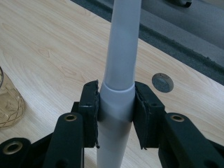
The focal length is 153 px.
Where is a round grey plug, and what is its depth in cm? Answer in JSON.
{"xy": [162, 83], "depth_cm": 33.7}
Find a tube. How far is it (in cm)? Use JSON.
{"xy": [122, 52], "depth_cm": 7.5}
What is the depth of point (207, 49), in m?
1.262
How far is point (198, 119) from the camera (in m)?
0.298
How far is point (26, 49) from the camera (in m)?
0.334
